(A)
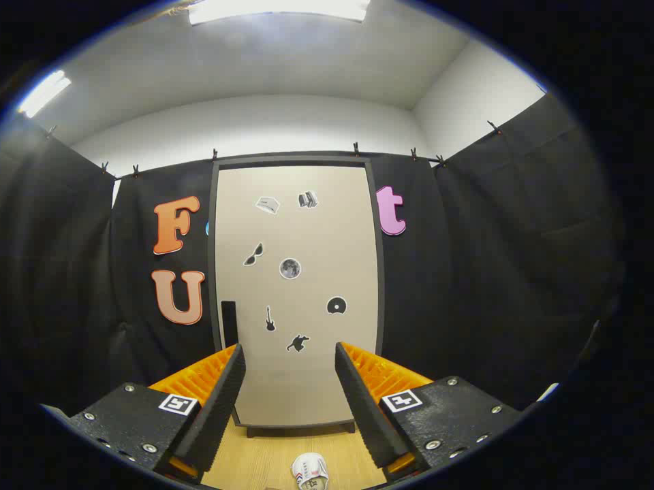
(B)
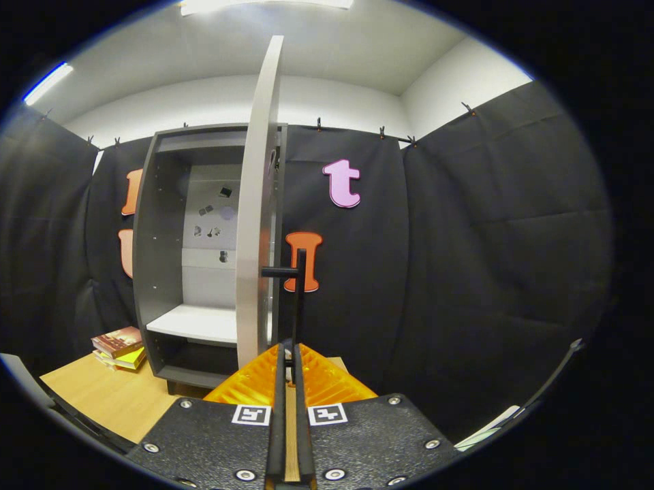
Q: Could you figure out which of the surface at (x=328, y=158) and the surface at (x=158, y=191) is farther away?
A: the surface at (x=328, y=158)
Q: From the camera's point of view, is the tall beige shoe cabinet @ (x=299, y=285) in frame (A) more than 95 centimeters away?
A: no
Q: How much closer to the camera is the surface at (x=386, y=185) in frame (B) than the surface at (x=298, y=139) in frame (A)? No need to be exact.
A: 18 centimeters
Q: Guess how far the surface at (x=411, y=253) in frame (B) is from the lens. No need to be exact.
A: 114 centimeters
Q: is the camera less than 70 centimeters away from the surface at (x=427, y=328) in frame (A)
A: no
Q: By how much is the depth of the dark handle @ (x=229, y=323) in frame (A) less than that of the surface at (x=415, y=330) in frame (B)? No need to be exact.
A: 63 centimeters
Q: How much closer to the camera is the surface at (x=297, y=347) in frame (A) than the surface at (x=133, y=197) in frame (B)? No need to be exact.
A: 40 centimeters
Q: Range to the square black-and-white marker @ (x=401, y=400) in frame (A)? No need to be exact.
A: 6 centimeters
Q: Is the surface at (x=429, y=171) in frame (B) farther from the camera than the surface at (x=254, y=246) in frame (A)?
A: yes
